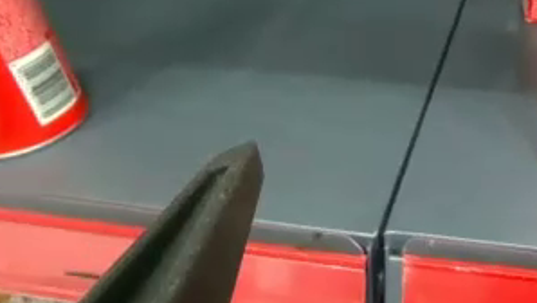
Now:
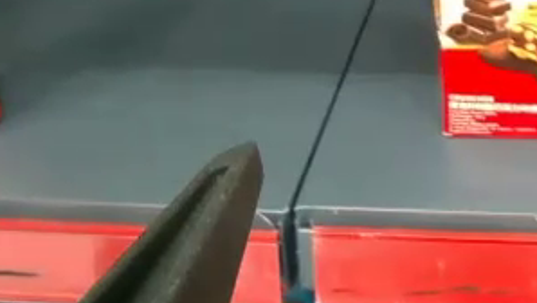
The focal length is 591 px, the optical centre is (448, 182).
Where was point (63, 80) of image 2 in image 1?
[150, 77]
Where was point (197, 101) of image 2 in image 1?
[282, 108]
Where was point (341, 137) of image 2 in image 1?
[432, 157]
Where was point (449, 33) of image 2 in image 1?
out of view
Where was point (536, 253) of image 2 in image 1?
out of view
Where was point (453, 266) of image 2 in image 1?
out of view
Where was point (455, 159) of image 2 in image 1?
out of view
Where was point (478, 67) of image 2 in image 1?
out of view
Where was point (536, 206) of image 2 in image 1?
out of view
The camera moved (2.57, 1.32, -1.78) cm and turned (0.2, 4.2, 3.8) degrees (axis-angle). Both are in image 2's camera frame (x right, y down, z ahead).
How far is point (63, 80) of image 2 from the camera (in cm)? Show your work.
In image 1: (150, 77)
Lens distortion: small
With the camera's turn undone = (150, 77) rotated by (-0.2, -4.2, -3.8) degrees = (87, 97)
Parallax in x = 87 - 63 = 24 px
Pixels from centre = 87 - 448 = -361 px
Depth = (focal length * move right - pixels from centre * move ahead) / parallax = (591 * 2.57 - (-361) * (-1.78)) / 24 = (1518.87 - 642.58) / 24 = 876.29 / 24 = 36.5 cm
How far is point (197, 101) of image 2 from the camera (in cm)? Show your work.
In image 1: (282, 108)
Lens distortion: small
With the camera's turn undone = (282, 108) rotated by (-0.2, -4.2, -3.8) degrees = (230, 121)
Parallax in x = 230 - 197 = 33 px
Pixels from centre = 230 - 448 = -218 px
Depth = (focal length * move right - pixels from centre * move ahead) / parallax = (591 * 2.57 - (-218) * (-1.78)) / 33 = (1518.87 - 388.04) / 33 = 1130.83 / 33 = 34.3 cm
